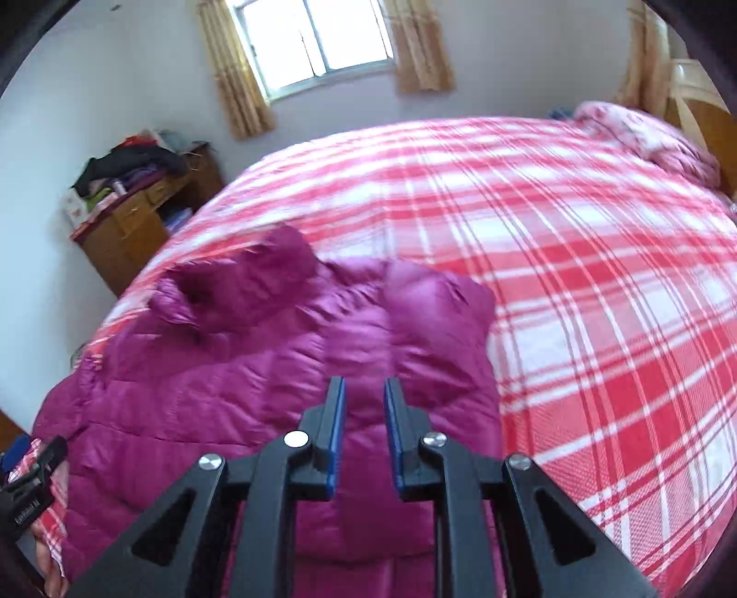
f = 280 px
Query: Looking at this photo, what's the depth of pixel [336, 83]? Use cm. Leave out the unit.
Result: 143.8
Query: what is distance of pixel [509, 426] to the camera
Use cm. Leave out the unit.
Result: 15.1
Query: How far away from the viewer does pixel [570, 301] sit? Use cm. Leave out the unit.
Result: 19.9
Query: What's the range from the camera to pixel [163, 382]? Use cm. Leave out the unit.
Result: 20.7
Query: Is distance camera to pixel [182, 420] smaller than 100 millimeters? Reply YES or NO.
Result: NO
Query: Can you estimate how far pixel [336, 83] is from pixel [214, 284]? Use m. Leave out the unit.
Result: 1.948
